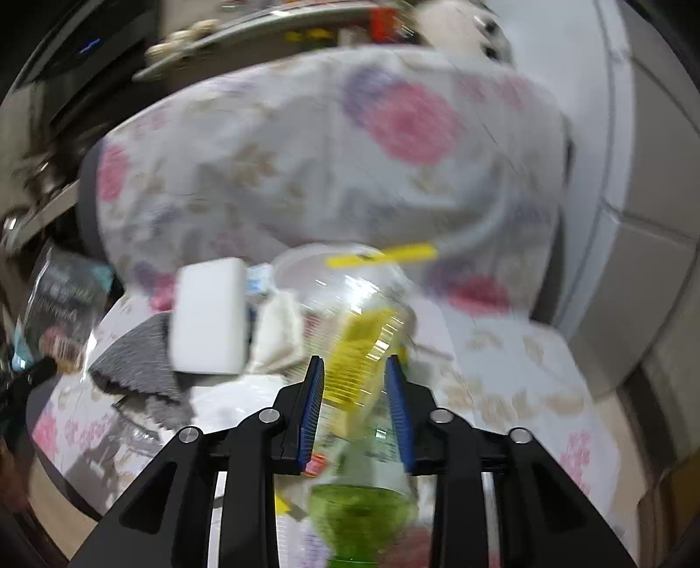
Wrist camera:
From where the picture was taken, point column 332, row 329 is about twenty-one centimetres away.
In camera coordinates, point column 171, row 254 has a depth of thirty-four centimetres.
In this image, the depth of point column 280, row 332 is roughly twenty-one centimetres.
